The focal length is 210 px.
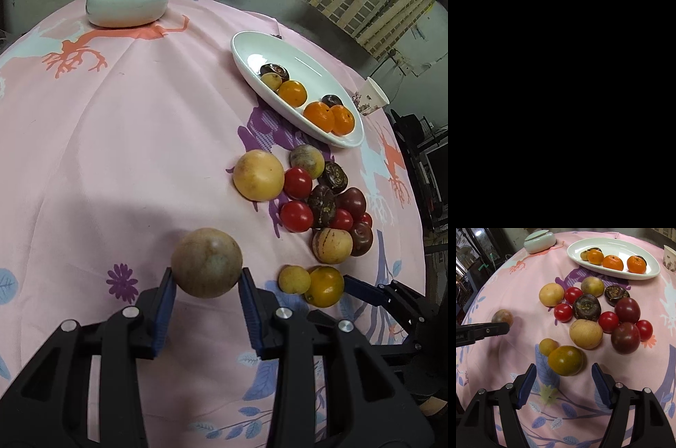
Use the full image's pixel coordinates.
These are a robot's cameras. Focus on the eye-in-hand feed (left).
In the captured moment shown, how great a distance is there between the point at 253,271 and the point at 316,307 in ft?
0.275

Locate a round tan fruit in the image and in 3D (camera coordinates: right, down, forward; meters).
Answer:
(206,262), at (-0.009, 0.019, 0.105)

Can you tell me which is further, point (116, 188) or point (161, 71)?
point (161, 71)

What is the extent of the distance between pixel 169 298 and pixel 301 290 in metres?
0.117

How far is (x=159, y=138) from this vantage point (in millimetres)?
167

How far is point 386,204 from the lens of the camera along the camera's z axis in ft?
0.979

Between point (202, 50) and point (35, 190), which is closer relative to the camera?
point (35, 190)

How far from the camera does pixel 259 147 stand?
20.2 cm

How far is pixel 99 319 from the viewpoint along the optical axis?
0.117 metres

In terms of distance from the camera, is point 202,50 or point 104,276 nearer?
point 104,276

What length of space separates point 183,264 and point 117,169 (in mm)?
98

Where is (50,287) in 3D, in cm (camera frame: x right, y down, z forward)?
(-12.0, 4.6, 10.6)

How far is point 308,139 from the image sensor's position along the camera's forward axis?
248mm

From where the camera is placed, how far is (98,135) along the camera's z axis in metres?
0.145

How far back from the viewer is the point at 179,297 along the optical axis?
144 mm

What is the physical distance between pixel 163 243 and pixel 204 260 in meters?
0.057

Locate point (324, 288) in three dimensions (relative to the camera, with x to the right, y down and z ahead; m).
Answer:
(0.088, 0.056, 0.163)

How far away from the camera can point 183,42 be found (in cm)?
21.7
